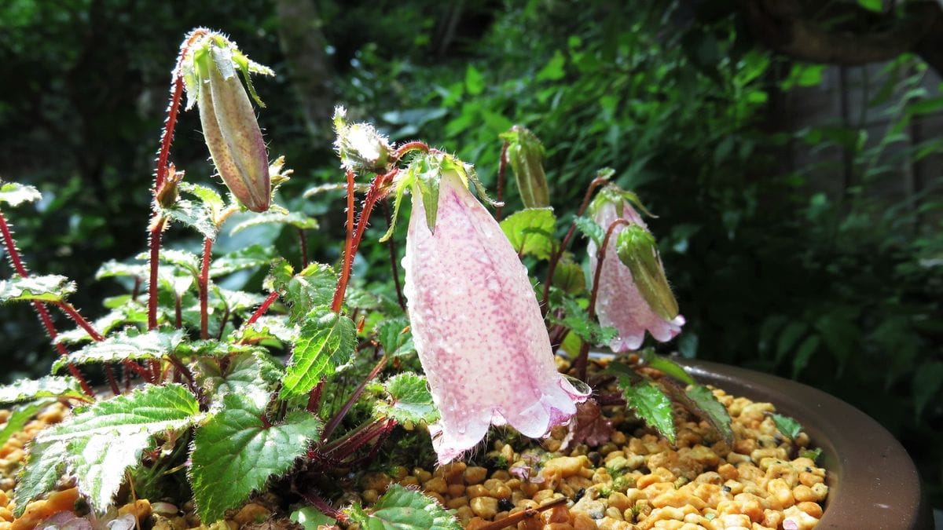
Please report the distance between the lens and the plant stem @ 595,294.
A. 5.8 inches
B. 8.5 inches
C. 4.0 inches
B. 8.5 inches
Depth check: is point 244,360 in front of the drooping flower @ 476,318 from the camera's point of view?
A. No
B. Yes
A. No
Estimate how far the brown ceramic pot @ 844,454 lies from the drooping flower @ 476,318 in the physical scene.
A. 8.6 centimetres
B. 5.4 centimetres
A. 8.6 centimetres
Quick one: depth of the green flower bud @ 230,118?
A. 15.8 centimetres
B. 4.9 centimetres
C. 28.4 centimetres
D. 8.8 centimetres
A. 15.8 centimetres
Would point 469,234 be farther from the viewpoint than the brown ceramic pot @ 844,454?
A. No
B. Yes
A. No
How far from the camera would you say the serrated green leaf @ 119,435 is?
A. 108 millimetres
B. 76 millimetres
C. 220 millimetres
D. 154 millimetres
D. 154 millimetres
